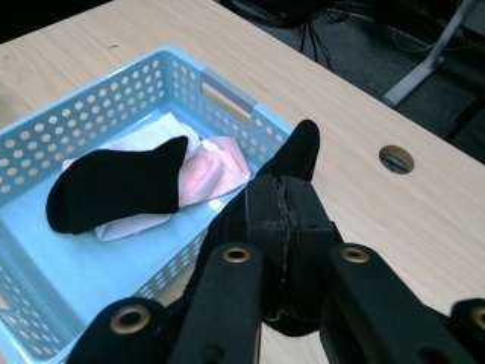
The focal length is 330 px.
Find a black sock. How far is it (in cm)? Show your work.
Location: (117, 185)
Opposite edges: (46, 200), (177, 172)
Span in the image = √((177 - 46)² + (200 - 172)²) = 134 px
True span ≈ 14.0 cm
Distance from the camera = focal length · true span / span in the image = 330 · 14.0 / 134 = 34.5 cm
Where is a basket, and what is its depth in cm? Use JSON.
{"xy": [35, 276], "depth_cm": 31.8}
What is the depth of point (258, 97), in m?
0.485
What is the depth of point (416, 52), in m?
1.664
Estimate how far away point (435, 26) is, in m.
1.731
